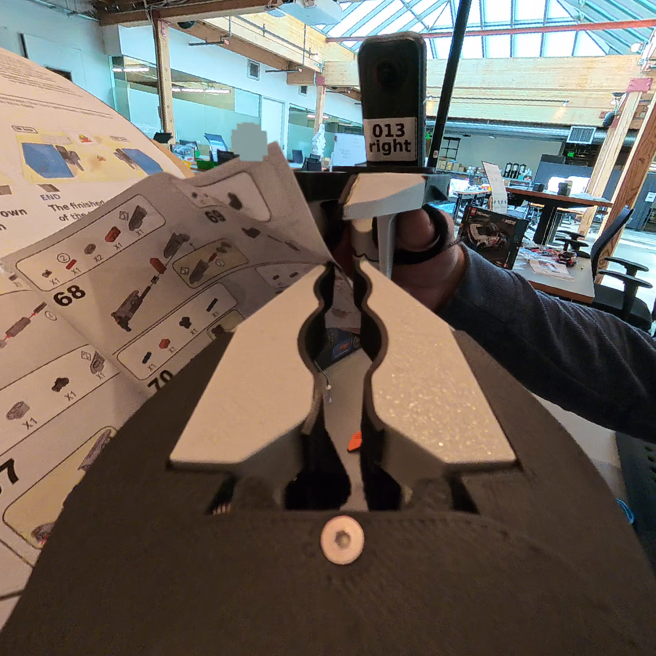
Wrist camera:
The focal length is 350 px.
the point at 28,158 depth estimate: 200 mm
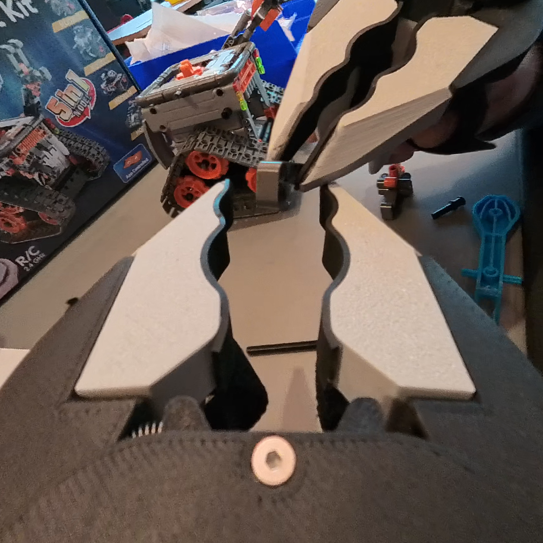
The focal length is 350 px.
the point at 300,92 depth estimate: 119 mm
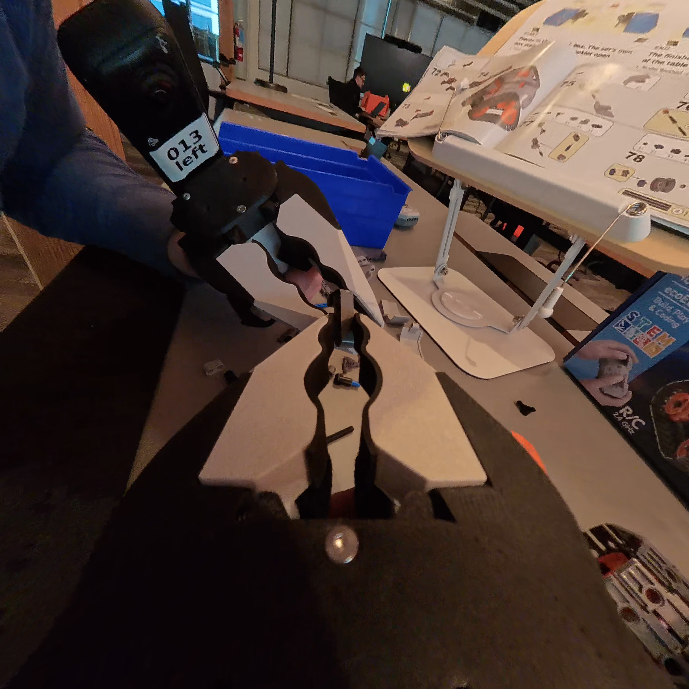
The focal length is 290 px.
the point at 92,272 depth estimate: 268 mm
